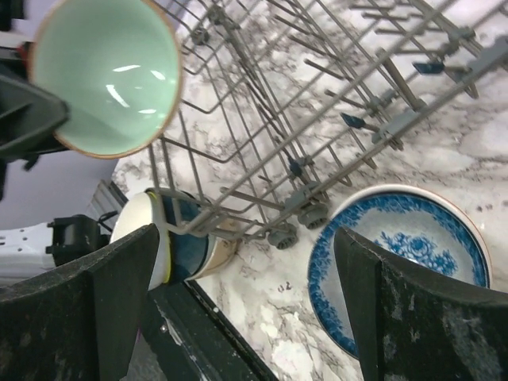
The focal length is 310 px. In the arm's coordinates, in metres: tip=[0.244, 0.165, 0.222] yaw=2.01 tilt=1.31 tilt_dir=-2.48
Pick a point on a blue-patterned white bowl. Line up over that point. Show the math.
Blue-patterned white bowl: at (406, 218)
Going straight down, the gripper lands at: (391, 269)
Error right in the image ≈ 0.039 m
Error up in the image ≈ 0.030 m
Image right, in the arm's axes = (cos(yaw), sin(yaw)) = (cos(2.01), sin(2.01)) = (-0.425, 0.905)
Image up, in the arm's axes = (-sin(yaw), cos(yaw)) = (-0.905, -0.425)
Move = error right · image right + error up · image up = 0.039 · (-0.425, 0.905) + 0.030 · (-0.905, -0.425) = (-0.044, 0.023) m
New position = tip + move = (0.244, 0.165) + (-0.044, 0.023) = (0.200, 0.188) m
Distance to move = √((-0.044)² + 0.023²) = 0.050 m
Lined up already (within 0.02 m)? 0.050 ≥ 0.02, so no
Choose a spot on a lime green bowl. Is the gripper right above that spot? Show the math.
Lime green bowl: at (106, 55)
Going straight down, the gripper lands at: (391, 269)
Error right in the image ≈ -0.105 m
Error up in the image ≈ 0.146 m
Image right, in the arm's axes = (cos(yaw), sin(yaw)) = (cos(2.01), sin(2.01)) = (-0.425, 0.905)
Image up, in the arm's axes = (-sin(yaw), cos(yaw)) = (-0.905, -0.425)
Move = error right · image right + error up · image up = -0.105 · (-0.425, 0.905) + 0.146 · (-0.905, -0.425) = (-0.088, -0.157) m
New position = tip + move = (0.244, 0.165) + (-0.088, -0.157) = (0.156, 0.008) m
Distance to move = √((-0.088)² + (-0.157)²) = 0.180 m
Lined up (within 0.02 m)? 0.180 ≥ 0.02, so no
